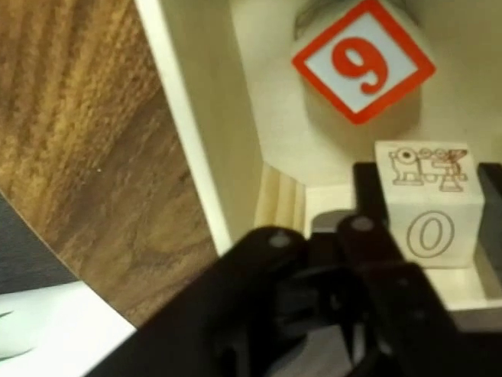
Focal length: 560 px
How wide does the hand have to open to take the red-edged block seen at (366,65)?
About 3.0 cm.
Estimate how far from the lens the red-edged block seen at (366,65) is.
About 15.7 cm.
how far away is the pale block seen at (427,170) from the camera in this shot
About 16.4 cm.
